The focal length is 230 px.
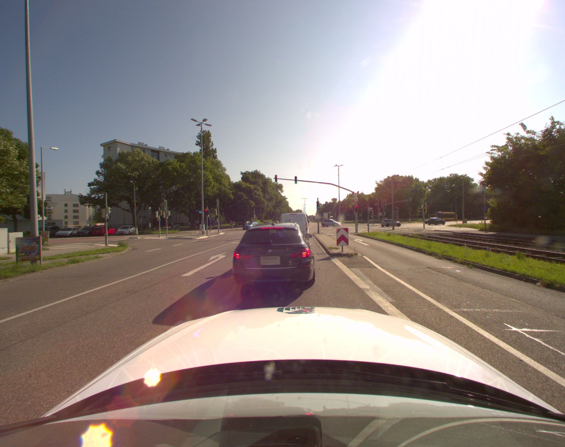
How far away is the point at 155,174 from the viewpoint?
5295 cm

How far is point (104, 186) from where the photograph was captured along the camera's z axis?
155 feet

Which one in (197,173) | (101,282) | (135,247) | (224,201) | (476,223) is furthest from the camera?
(224,201)

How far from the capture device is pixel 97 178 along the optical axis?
162 feet

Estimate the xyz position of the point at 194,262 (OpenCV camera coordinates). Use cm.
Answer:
(-339, 148, 913)

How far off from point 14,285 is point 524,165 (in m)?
34.8

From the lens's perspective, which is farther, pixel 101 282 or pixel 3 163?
pixel 3 163

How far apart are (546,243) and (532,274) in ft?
40.7

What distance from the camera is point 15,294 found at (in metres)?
5.88

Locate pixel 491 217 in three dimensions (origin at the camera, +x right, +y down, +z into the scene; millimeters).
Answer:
(25700, -714, 27268)

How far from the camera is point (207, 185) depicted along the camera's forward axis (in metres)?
47.6

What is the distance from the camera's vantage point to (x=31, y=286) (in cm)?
675

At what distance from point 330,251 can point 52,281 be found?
368 inches

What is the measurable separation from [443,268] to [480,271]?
913 mm

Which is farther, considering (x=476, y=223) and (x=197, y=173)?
(x=197, y=173)

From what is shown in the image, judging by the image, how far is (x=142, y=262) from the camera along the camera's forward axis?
32.0 ft

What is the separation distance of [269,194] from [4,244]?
53.1 metres

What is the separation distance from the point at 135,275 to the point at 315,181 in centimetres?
2207

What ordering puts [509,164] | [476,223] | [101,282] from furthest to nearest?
[476,223], [509,164], [101,282]

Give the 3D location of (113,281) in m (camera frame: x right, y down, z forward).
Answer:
(-4.70, 1.59, 6.69)

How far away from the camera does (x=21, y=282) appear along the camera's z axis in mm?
7122

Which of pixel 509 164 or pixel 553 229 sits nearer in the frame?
pixel 553 229

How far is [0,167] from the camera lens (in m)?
19.7
